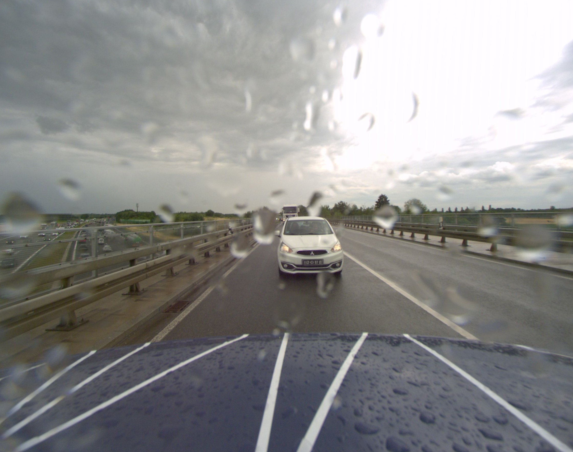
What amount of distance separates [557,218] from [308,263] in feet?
34.7

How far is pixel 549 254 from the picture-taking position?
6132mm

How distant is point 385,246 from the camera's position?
11.4 meters

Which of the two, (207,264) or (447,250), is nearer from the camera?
(207,264)

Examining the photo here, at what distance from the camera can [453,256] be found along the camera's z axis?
8.43 metres

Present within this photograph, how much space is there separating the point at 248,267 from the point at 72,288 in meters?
4.86

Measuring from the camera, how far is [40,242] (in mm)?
3712

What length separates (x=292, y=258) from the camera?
5.37 meters

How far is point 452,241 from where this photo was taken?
10290mm

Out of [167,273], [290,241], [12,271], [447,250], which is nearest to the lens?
[167,273]

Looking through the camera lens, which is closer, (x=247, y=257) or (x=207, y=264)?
(x=207, y=264)

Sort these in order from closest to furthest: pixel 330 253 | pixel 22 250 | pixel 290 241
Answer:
pixel 22 250 < pixel 330 253 < pixel 290 241

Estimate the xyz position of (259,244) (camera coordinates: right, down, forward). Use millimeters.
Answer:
(-1571, 1073, 13436)

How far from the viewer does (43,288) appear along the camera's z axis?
2.79 meters

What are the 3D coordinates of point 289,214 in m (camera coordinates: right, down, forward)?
(0.49, -1.93, 37.59)

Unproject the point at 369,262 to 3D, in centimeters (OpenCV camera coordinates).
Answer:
(280, 122, 791)

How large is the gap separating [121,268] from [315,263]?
12.8ft

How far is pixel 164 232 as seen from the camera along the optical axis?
24.2 feet

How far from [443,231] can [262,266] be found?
8507 millimetres

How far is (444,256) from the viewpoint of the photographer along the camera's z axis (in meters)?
10.4

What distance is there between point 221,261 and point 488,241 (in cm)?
936

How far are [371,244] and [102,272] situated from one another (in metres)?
11.2

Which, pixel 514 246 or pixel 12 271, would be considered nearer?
pixel 514 246
